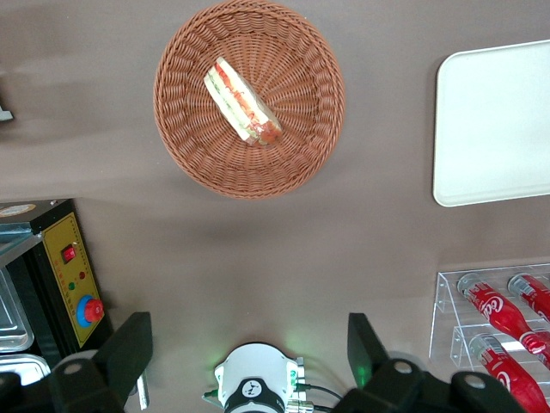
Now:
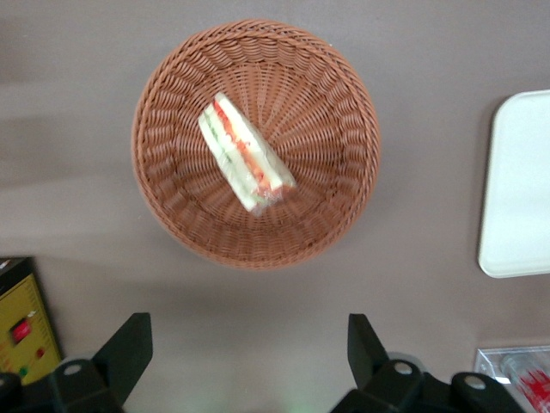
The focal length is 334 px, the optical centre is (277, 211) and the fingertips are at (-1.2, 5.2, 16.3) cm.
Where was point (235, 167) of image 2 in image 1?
[233, 110]
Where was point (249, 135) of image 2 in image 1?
[243, 87]
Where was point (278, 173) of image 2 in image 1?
[265, 113]
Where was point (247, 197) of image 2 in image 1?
[243, 130]
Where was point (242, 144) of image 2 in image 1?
[238, 94]
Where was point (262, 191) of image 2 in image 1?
[254, 126]
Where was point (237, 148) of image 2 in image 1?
[234, 96]
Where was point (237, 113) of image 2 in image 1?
[234, 71]
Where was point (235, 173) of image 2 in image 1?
[234, 115]
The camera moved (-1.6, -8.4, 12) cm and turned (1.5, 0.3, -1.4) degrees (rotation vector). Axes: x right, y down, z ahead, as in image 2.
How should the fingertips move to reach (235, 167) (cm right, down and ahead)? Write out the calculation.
Match in image 1: (233, 110)
Lens distortion: small
Without the rotation = (233, 110) rotated by (-1.5, -0.3, 1.4) degrees = (234, 118)
Shift in y = 118 - 167 = -49 px
Pixels from centre = 118 - 211 = -93 px
Depth = (focal length × move down - pixels from centre × move ahead) / shift = (334 × (-8.4) - (-93) × 12) / (-49) = (-2805.6 - (-1116)) / (-49) = -1689.6 / (-49) = 34.5 cm
Right of the camera = (x - centre x) × depth / focal length = (235 - 277) × 34.5 / 334 = -4.3 cm
Down from the camera = (y - centre y) × depth / focal length = (167 - 211) × 34.5 / 334 = -4.5 cm
Offset = (right, down, depth) - fingertips = (-4.3, -4.5, 34.5) - (-1.2, 5.2, 16.3) = (-3.1, -9.7, 18.2) cm
Between the fingers? no
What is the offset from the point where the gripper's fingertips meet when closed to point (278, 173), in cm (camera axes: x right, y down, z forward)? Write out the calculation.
Match in image 1: (265, 113)
Lens distortion: small
Without the rotation = (265, 113) rotated by (-1.5, -0.3, 1.4) degrees = (266, 122)
Shift in y = 122 - 173 = -51 px
Pixels from centre = 122 - 211 = -89 px
Depth = (focal length × move down - pixels from centre × move ahead) / shift = (334 × (-8.4) - (-89) × 12) / (-51) = (-2805.6 - (-1068)) / (-51) = -1737.6 / (-51) = 34.1 cm
Right of the camera = (x - centre x) × depth / focal length = (278 - 277) × 34.1 / 334 = 0.1 cm
Down from the camera = (y - centre y) × depth / focal length = (173 - 211) × 34.1 / 334 = -3.9 cm
Offset = (right, down, depth) - fingertips = (0.1, -3.9, 34.1) - (-1.2, 5.2, 16.3) = (1.3, -9.1, 17.8) cm
Between the fingers? no
